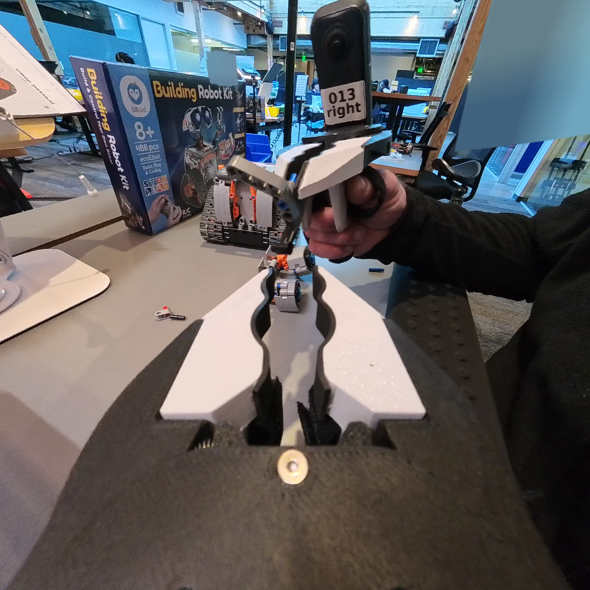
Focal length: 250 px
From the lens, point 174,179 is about 43.6cm away.
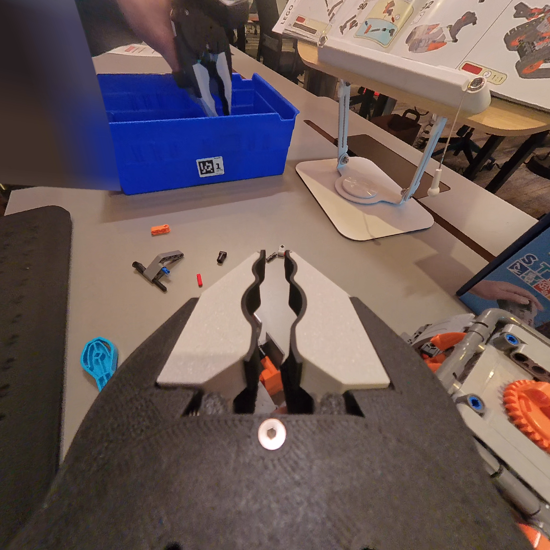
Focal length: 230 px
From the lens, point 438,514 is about 4.0cm away.
